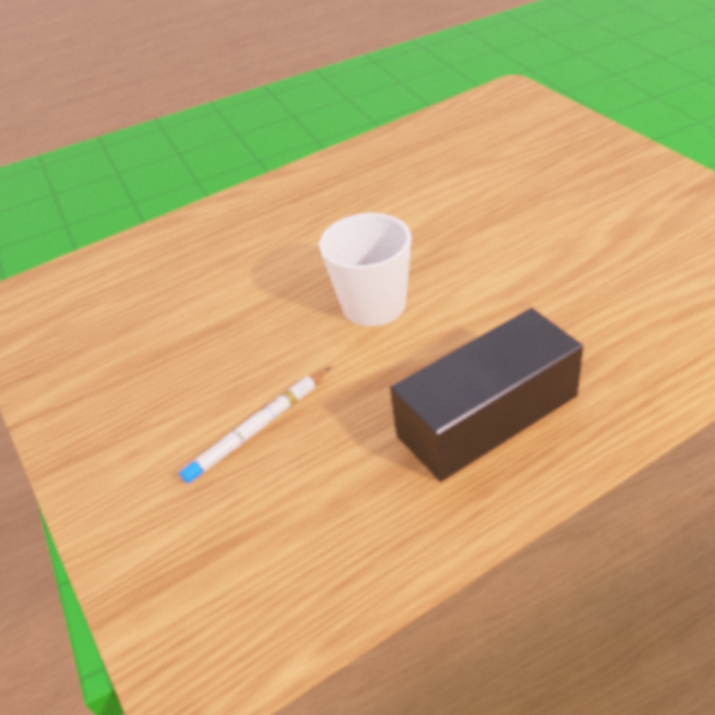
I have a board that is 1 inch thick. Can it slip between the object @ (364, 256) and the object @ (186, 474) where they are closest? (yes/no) Yes.
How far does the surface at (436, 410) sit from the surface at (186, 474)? 6 inches.
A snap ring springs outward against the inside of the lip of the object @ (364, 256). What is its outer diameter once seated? 2 inches.
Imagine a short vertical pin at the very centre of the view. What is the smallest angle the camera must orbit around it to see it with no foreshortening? 44°.
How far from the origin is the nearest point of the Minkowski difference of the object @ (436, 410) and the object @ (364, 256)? 3 inches.
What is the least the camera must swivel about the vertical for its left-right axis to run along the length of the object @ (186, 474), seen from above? 44°.
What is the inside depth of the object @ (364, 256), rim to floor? 2 inches.
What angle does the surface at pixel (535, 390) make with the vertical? 0°.
